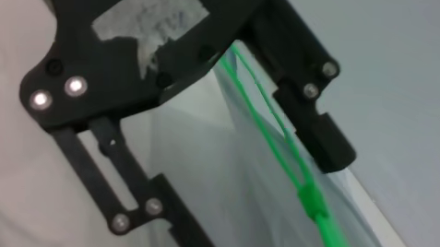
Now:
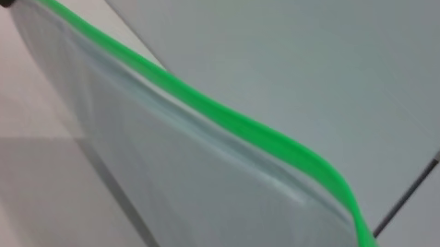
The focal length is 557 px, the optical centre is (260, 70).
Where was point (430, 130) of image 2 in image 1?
out of view
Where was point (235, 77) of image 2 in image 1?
[389, 150]
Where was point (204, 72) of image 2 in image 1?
[353, 137]
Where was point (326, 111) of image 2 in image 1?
out of view
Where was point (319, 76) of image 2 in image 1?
out of view
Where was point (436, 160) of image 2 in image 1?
out of view
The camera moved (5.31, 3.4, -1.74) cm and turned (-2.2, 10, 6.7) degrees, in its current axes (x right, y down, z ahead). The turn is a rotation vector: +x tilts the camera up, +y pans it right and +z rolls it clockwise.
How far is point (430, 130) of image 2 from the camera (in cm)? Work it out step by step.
Same point in image 1: out of view, so can't triangulate
Depth by eye ≈ 38.0 cm
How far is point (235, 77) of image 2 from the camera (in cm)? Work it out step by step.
Same point in image 1: (389, 150)
Lens distortion: small
With the camera's turn undone = (389, 150) rotated by (2.2, -10, -6.7) degrees = (296, 117)
Disparity in x = 296 - 235 = 61 px
Pixels from centre = 296 - 260 = 36 px
Depth = (focal length × move right - pixels from centre × move ahead) / disparity = (557 × 5.31 - 36 × (-1.74)) / 61 = (2957.67 - (-62.64)) / 61 = 3020.31 / 61 = 49.5 cm
